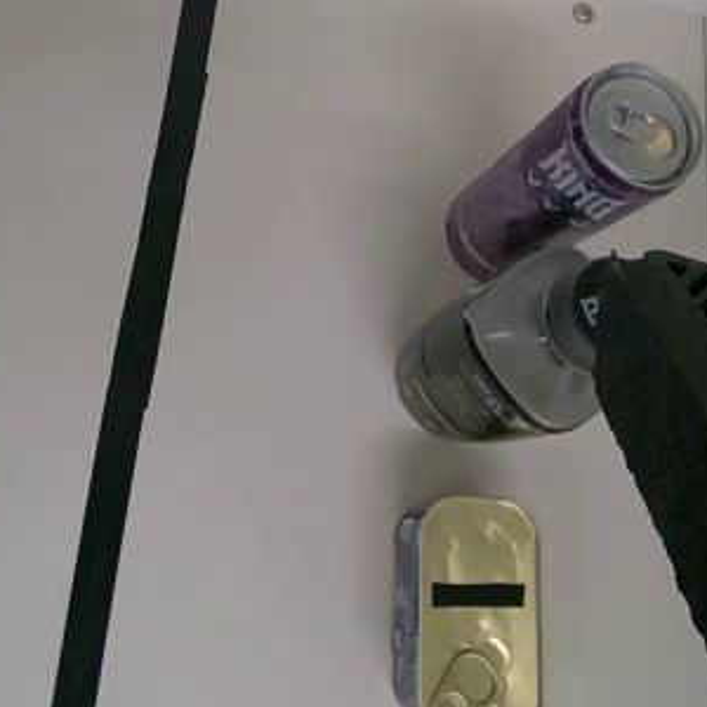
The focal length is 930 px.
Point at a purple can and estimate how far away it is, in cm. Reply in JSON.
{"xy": [620, 140], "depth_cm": 36.3}
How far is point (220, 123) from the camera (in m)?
0.487
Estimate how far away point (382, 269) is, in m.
0.485
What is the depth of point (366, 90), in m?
0.515
